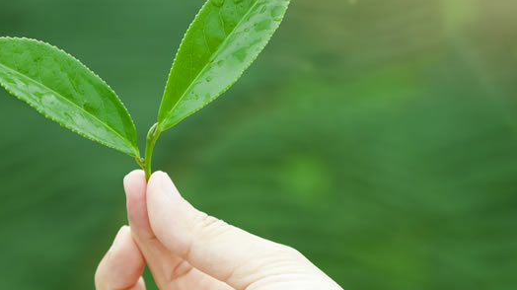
[INFO] estimated depth of the pair of leaves located at (186, 76): 0.28 metres
[INFO] depth at the green leaf located at (56, 87): 0.27 metres
[INFO] the plant stem located at (150, 148) camera range: 0.28 metres
[INFO] sensor-to-spot at pixel (10, 51) distance: 0.27 metres
[INFO] the spot at pixel (103, 119) range from camera: 0.28 metres
[INFO] distance from camera to the spot at pixel (34, 94): 0.26 metres
[INFO] the plant stem located at (150, 148) ↔ the pair of leaves located at (186, 76) distance: 0.03 metres
[INFO] the spot at pixel (269, 12) depth from viewpoint: 0.27 metres
